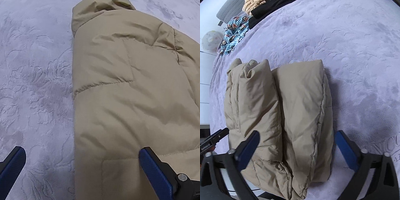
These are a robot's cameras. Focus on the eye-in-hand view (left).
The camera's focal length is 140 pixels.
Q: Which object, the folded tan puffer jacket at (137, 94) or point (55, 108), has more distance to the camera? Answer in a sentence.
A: Of the folded tan puffer jacket at (137, 94) and point (55, 108), the one sitting further away is point (55, 108).
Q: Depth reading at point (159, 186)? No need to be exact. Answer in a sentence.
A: From the lens, point (159, 186) is about 7 cm away.
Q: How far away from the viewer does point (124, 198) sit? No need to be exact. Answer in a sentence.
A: From the viewpoint of this photo, point (124, 198) is 10 cm away.
